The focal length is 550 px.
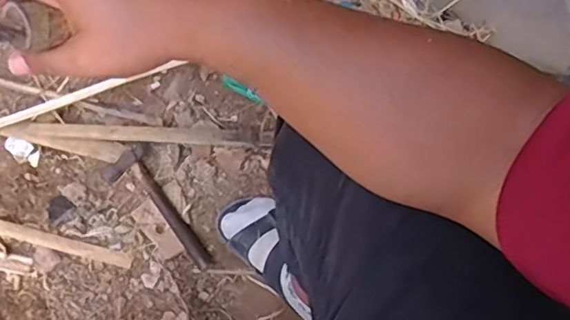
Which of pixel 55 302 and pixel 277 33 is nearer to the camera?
pixel 277 33

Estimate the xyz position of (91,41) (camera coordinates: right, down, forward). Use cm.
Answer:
(-11.7, -7.2, 33.5)

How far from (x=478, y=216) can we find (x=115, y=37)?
0.251 m

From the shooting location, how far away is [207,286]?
2.675 ft

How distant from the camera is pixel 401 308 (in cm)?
40.3

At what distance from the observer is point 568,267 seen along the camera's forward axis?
30.2 cm

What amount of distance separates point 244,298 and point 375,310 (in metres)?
0.433

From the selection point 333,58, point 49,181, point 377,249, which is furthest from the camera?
point 49,181

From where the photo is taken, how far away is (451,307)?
388 millimetres

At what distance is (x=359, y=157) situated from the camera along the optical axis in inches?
13.91

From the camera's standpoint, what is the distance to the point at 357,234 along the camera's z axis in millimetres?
416

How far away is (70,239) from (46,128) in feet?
0.619

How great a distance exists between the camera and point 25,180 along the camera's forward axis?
89.5 centimetres

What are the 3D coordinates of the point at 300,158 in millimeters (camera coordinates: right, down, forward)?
(12, -1, 433)

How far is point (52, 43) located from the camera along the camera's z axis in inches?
13.37

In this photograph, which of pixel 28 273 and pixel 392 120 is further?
pixel 28 273

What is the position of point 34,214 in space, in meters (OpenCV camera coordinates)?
(-0.392, 0.085, 0.866)

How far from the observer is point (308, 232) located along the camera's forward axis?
1.470ft

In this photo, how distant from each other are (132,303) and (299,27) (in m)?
0.594

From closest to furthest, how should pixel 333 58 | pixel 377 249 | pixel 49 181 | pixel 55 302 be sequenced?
pixel 333 58, pixel 377 249, pixel 55 302, pixel 49 181

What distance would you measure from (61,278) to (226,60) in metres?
0.600

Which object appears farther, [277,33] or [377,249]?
[377,249]

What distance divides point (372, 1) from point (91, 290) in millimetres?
649
